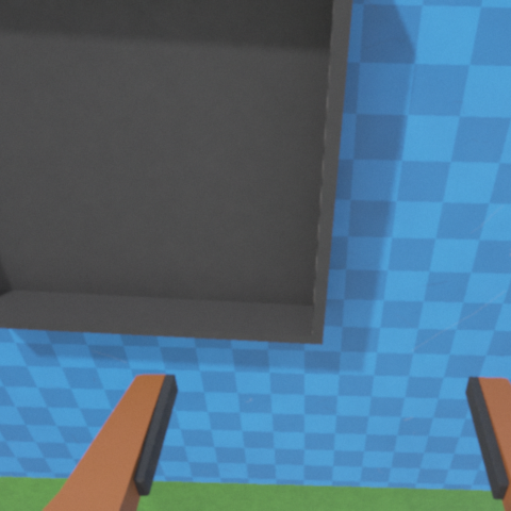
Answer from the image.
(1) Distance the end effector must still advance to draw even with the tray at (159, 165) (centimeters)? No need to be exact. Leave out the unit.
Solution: 13
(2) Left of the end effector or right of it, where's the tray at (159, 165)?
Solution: left
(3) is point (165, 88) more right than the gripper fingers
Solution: No
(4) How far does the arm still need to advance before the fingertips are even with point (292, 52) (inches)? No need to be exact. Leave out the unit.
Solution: 5
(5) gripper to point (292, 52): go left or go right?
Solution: left
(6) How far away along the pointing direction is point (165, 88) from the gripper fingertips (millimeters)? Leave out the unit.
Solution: 131
